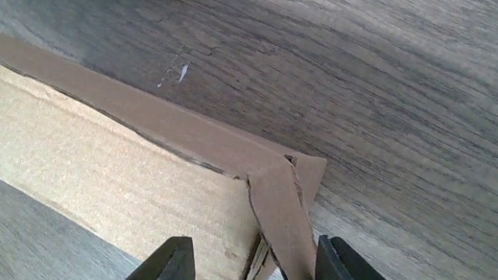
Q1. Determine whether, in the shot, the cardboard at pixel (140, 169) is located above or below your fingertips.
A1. above

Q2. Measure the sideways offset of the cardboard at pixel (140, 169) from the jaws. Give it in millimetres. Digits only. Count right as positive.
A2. -39

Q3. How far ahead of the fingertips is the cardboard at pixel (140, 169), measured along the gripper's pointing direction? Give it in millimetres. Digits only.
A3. 36

